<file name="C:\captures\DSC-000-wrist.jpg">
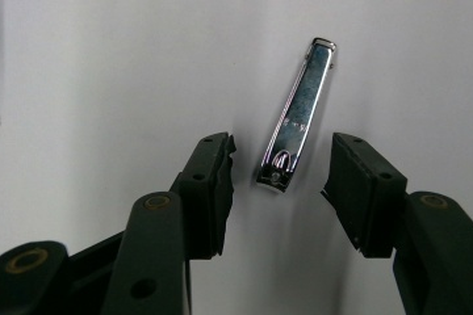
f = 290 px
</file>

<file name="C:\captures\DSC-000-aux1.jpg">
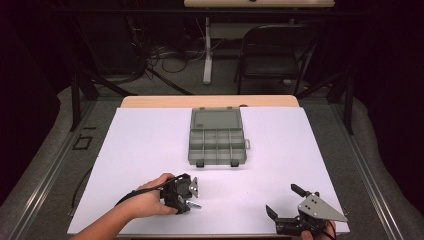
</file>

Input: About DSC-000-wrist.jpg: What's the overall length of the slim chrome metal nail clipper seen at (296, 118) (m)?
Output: I'd guess 0.056 metres.
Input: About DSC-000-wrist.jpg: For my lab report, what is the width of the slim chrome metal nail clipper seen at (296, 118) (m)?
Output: It's about 0.010 metres across.
